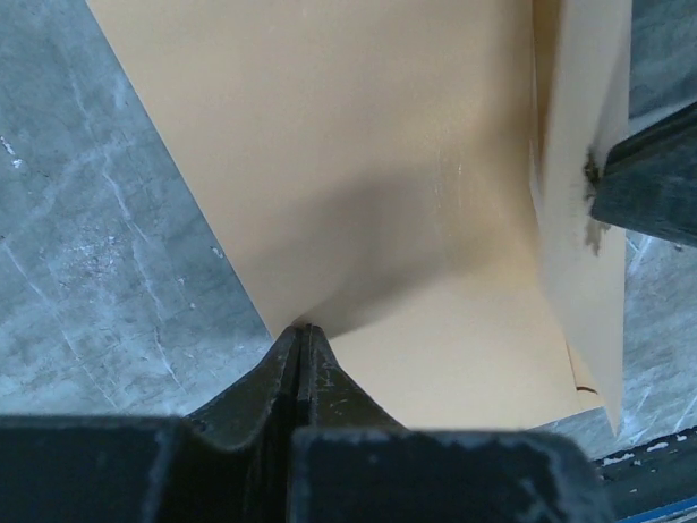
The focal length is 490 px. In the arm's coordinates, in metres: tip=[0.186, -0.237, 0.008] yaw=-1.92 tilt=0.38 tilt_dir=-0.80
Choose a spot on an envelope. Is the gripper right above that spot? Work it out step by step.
Envelope: pixel (380, 127)
Spot straight below the gripper: (303, 329)
Error right in the picture ≈ 0.019 m
Error up in the picture ≈ 0.061 m
Picture right, in the arm's axes = (cos(yaw), sin(yaw)) = (cos(-1.92), sin(-1.92)) = (-0.342, -0.940)
Picture up, in the arm's axes = (-sin(yaw), cos(yaw)) = (0.940, -0.342)
Move = error right × picture right + error up × picture up = 0.019 × (-0.342, -0.940) + 0.061 × (0.940, -0.342) = (0.051, -0.039) m
Target = tip + move = (0.186, -0.237) + (0.051, -0.039) = (0.237, -0.276) m
Distance to move = √(0.051² + (-0.039)²) = 0.064 m
Lined up (within 0.02 m)? 0.064 ≥ 0.02, so no
